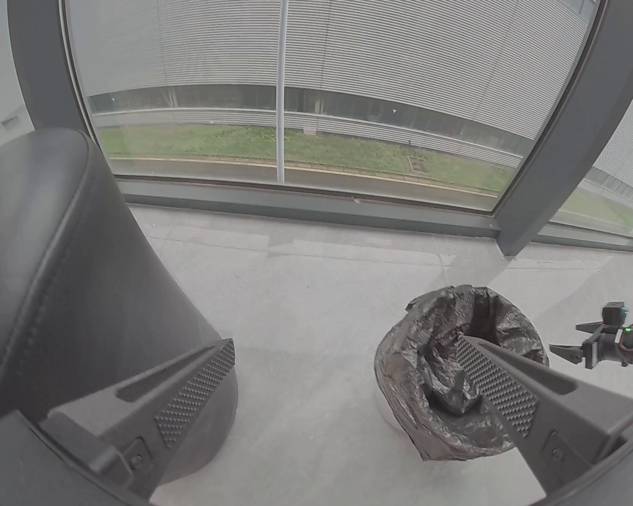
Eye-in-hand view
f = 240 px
Could you tell me how far apart the spot at pixel x=238, y=92 and the spot at pixel x=446, y=322 really are, in millimeters? -> 629 mm
Say whether the spot at pixel x=463, y=258 is located less than 300 mm from the camera that shot this. -> no
Is the camera closer to the spot at pixel x=407, y=212 than to the spot at pixel x=399, y=41? -> no
Checking: how far is the spot at pixel x=446, y=322 from my camera right now, in millimeters? -> 293 mm
Is the spot at pixel x=238, y=92 nearer than 300 mm to the camera or not? -> no
What is the distance between the camera and the spot at pixel x=319, y=326, in millimeters? -> 510 mm
Tell me the distance between the camera and the spot at pixel x=528, y=145. Give it in millimeters. -> 500 mm
what's the real distance the spot at pixel x=528, y=145 to the spot at pixel x=399, y=41
Give it in millimeters. -> 503 mm
